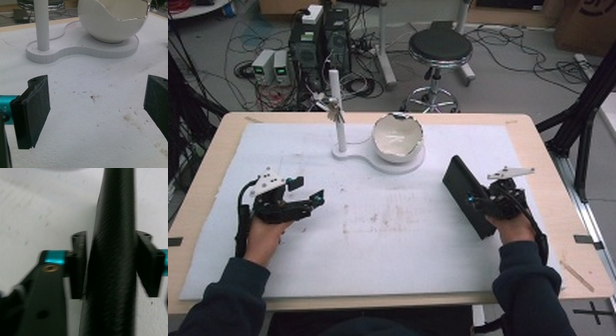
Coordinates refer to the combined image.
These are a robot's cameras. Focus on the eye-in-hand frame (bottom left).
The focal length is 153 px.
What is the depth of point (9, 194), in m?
0.20
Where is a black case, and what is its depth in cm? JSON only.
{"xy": [114, 255], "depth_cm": 8.7}
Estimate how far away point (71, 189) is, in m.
0.21
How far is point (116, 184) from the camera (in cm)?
11.2
